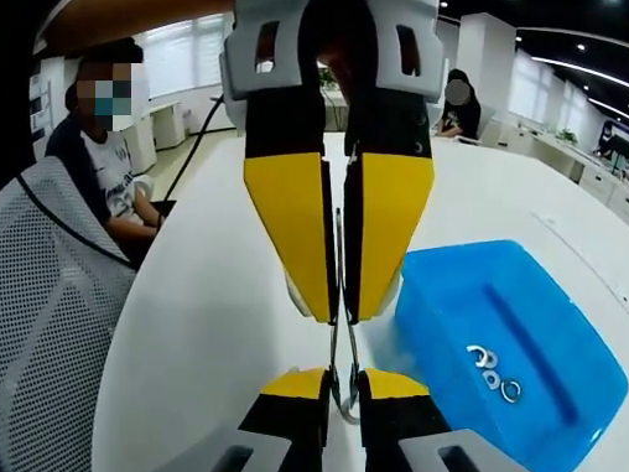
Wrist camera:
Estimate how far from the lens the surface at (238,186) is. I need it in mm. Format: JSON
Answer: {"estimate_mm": 380}
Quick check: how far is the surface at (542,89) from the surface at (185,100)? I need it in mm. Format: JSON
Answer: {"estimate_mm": 6620}
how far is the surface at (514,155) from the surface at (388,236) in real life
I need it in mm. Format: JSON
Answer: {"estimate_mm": 1012}
